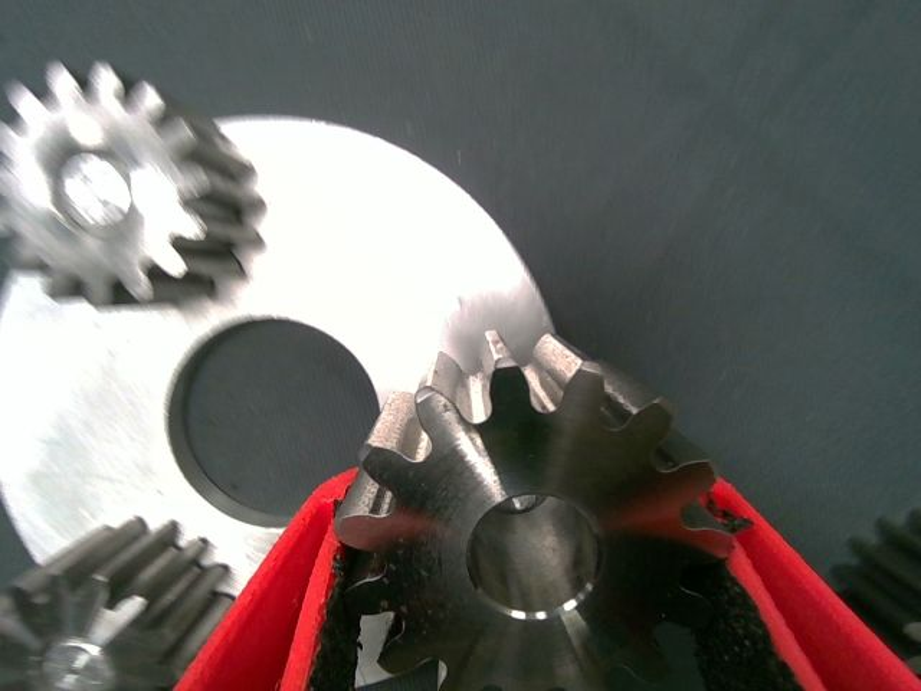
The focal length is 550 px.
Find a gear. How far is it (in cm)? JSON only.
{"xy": [528, 517], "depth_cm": 8.0}
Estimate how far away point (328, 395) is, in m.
0.131
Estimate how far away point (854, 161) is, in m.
0.129
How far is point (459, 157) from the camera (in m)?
0.127
